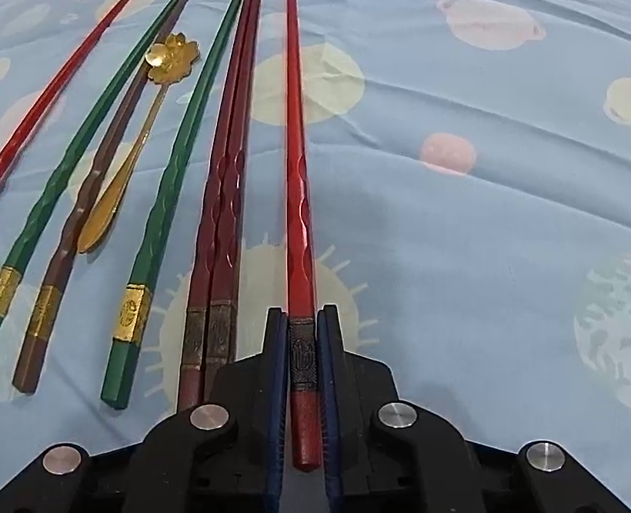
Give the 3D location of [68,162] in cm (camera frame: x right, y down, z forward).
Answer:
(-10.8, -3.9, 18.6)

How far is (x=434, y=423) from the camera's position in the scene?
7.5 cm

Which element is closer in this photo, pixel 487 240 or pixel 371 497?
pixel 371 497

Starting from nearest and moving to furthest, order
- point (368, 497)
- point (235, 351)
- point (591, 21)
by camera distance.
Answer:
point (368, 497)
point (235, 351)
point (591, 21)

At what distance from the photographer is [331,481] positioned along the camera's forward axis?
69 millimetres

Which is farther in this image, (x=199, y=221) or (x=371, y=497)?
(x=199, y=221)

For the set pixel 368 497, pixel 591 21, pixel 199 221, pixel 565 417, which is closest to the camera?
pixel 368 497

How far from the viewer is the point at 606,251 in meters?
0.130

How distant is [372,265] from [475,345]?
3.9cm

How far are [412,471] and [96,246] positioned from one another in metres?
0.140

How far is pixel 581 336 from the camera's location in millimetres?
120

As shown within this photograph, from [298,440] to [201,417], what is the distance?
42 mm

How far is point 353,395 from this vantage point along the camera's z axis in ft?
0.278

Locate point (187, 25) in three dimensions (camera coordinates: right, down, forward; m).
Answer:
(-0.069, -0.122, 0.227)

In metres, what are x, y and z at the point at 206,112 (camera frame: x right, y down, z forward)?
(-0.045, -0.059, 0.188)

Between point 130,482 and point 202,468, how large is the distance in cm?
1.3

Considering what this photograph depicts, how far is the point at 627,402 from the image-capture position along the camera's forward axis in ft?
0.354

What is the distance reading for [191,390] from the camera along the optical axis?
12.9 centimetres

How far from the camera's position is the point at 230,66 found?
0.647 feet

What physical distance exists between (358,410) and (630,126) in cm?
15.3

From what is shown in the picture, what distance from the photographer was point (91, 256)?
0.161m

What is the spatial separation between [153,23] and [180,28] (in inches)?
0.86
